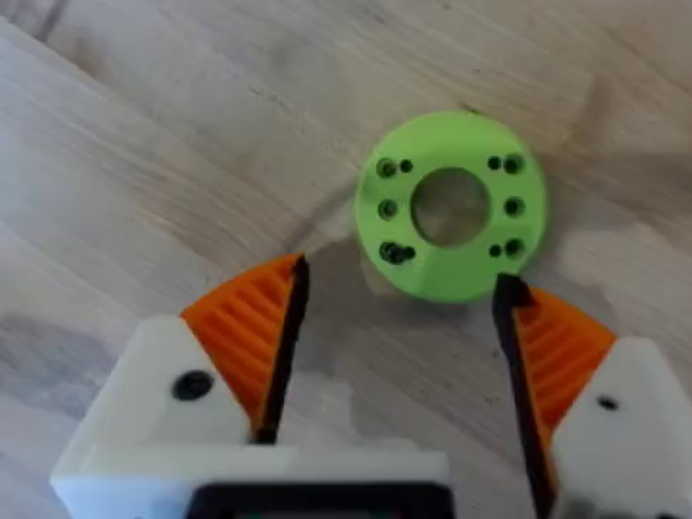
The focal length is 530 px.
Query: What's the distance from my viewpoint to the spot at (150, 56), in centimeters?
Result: 27.1
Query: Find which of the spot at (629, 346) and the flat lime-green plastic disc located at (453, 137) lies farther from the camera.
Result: flat lime-green plastic disc located at (453, 137)
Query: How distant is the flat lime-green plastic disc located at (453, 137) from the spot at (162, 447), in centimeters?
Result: 17.3
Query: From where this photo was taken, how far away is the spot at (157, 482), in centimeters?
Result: 11.6
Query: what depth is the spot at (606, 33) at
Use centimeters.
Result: 23.6
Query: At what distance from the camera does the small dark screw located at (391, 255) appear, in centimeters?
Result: 24.7
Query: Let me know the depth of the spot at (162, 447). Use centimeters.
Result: 12.3
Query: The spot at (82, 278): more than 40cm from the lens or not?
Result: No
